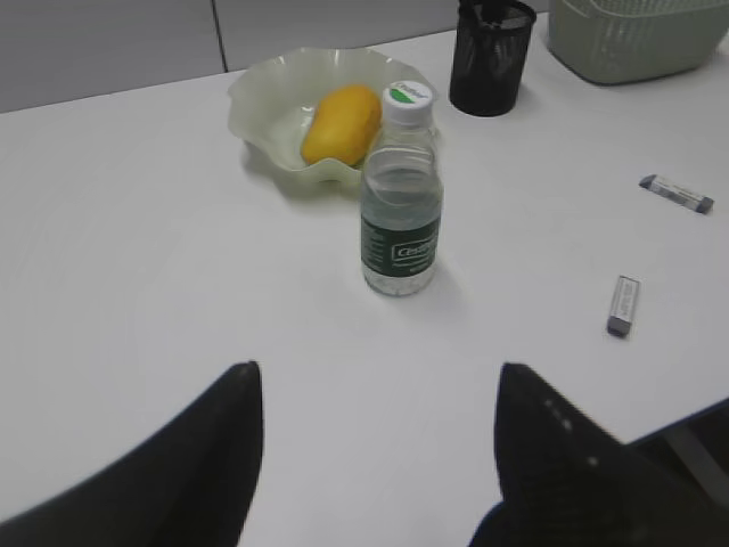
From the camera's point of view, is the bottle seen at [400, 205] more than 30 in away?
no
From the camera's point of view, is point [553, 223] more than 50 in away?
no
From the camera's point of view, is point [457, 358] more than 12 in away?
yes
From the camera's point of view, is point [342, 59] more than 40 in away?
no
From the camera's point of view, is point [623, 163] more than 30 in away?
no
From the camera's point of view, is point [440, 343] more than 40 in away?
no
